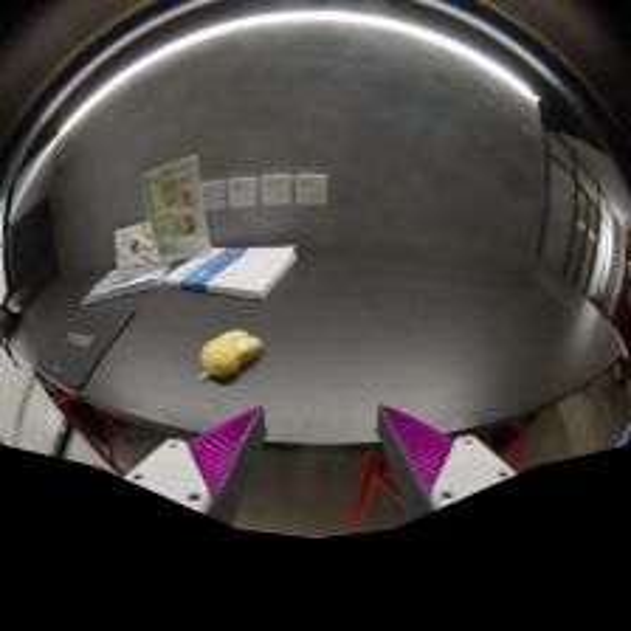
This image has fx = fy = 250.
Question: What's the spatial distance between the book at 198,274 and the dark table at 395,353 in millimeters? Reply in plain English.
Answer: The real-world distance between the book at 198,274 and the dark table at 395,353 is approximately 476 millimetres.

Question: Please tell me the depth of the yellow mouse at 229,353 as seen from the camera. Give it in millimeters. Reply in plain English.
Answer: The z-distance from the camera to the yellow mouse at 229,353 is 319 millimetres.

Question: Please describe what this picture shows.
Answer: A gripper with two purple-lined fingers faces a dark table holding a small yellow object, a flat black item, and several books or printed items, with a grey wall behind.

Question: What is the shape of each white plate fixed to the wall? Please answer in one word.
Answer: Square

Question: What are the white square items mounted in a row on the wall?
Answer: They are electrical wall sockets.

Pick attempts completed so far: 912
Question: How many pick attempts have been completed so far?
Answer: 912 pick attempts

